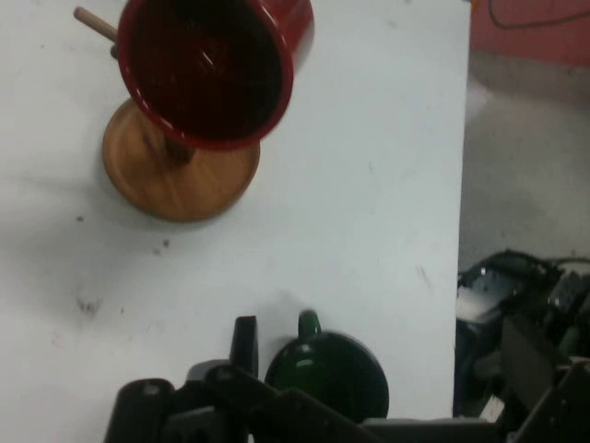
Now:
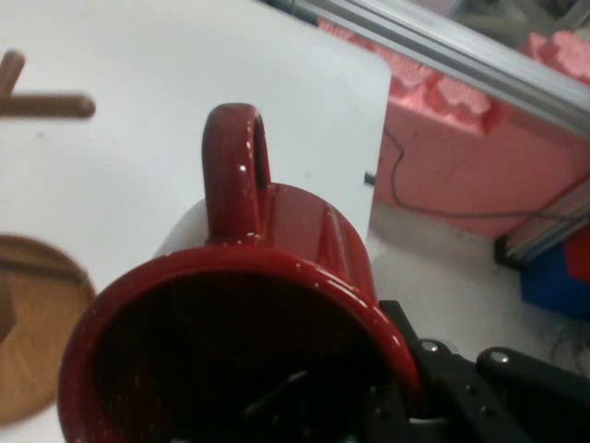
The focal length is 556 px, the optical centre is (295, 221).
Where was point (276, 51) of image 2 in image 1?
out of view
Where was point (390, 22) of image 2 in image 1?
out of view
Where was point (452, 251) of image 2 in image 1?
[562, 87]
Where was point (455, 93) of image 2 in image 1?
out of view
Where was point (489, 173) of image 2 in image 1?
out of view
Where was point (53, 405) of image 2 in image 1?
[237, 197]
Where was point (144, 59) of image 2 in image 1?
out of view
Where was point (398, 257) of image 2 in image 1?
[506, 102]
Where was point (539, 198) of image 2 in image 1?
out of view
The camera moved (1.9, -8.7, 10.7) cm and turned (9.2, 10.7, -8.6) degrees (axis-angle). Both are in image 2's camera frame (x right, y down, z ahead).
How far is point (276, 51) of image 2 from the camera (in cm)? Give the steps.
Match in image 1: out of view, so can't triangulate
Depth ≈ 67.6 cm
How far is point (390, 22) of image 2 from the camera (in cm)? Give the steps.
Match in image 1: out of view, so can't triangulate
Depth ≈ 91.6 cm
